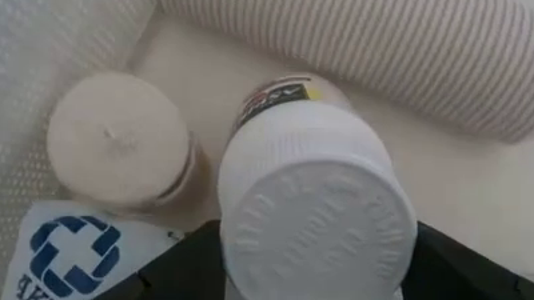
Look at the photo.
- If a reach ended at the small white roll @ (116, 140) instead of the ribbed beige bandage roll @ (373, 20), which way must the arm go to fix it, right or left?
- right
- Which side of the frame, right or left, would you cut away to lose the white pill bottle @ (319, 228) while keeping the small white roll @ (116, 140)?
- right
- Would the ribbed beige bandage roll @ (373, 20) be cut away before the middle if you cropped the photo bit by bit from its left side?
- no
